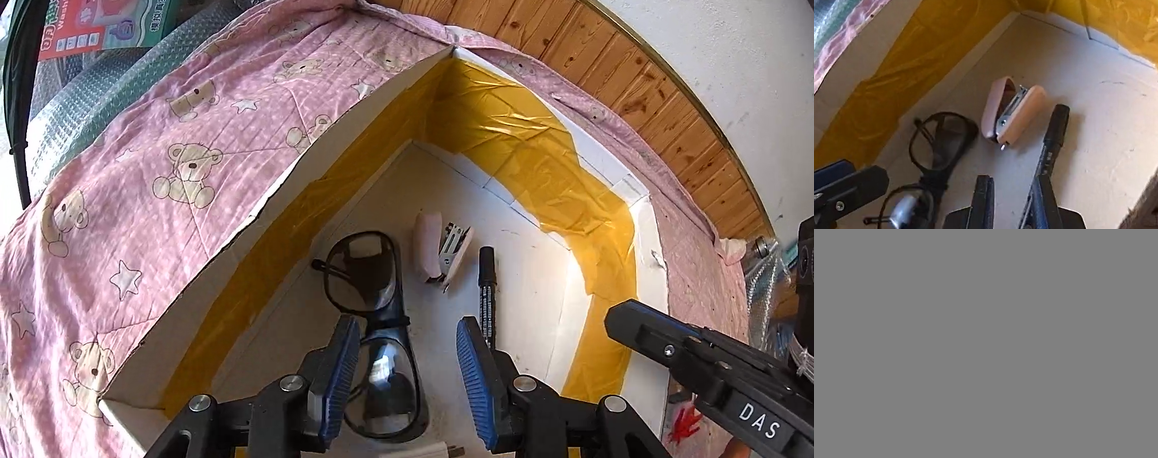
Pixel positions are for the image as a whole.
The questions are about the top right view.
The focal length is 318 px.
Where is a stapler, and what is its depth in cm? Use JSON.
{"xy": [1013, 113], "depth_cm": 25.6}
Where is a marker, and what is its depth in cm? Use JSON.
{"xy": [1052, 136], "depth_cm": 24.9}
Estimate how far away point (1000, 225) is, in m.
0.235
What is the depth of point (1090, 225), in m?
0.212
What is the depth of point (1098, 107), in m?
0.259
